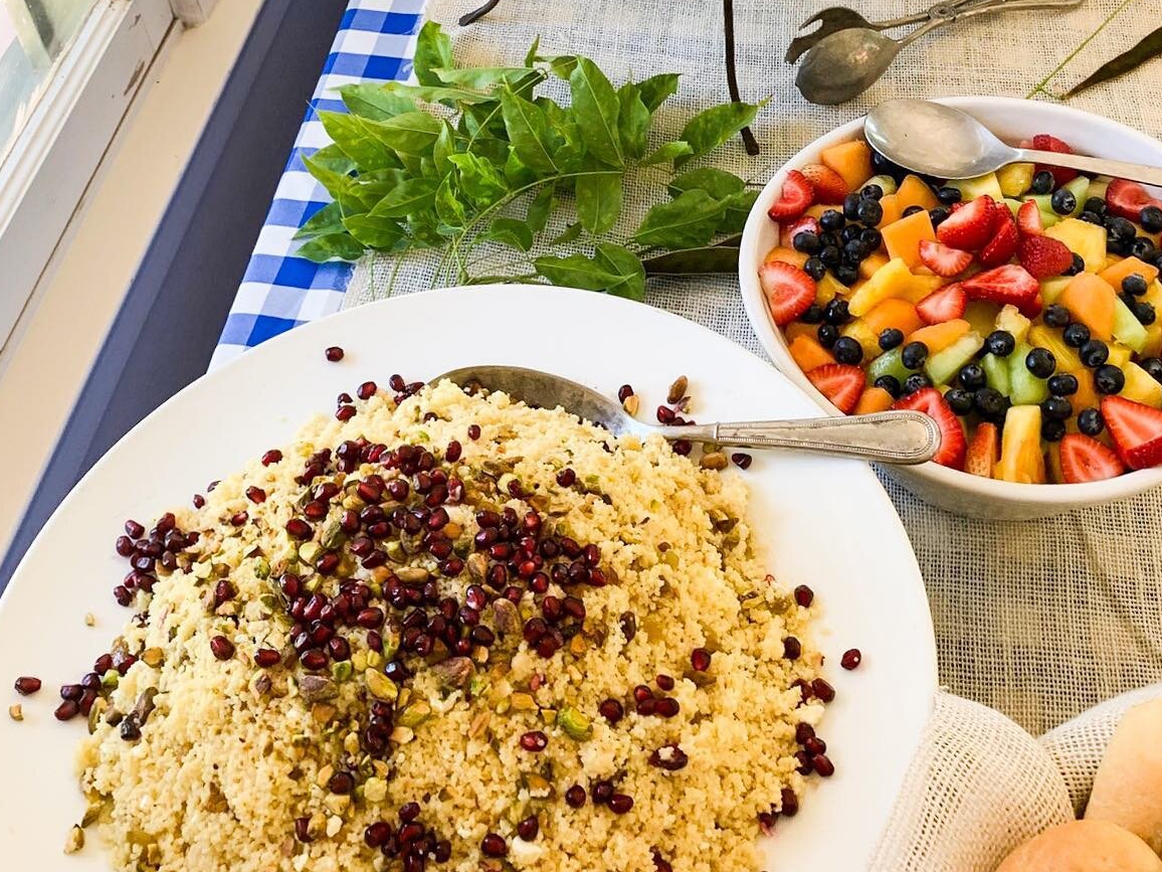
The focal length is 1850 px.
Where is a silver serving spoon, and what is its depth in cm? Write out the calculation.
Pixel: (760, 432)
Edges: (438, 379), (937, 449)
Size in pixels = √((937 - 438)² + (449 - 379)²) = 504 px
True size ≈ 23.5 cm
Distance from the camera = focal length · true size / size in pixels = 1850 · 23.5 / 504 = 86.3 cm
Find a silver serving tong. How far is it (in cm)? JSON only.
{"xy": [874, 51], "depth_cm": 112.2}
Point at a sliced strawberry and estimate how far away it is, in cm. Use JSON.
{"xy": [1143, 432], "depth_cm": 86.8}
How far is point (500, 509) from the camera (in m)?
0.821
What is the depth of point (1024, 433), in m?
0.878
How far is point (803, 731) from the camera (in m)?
0.794
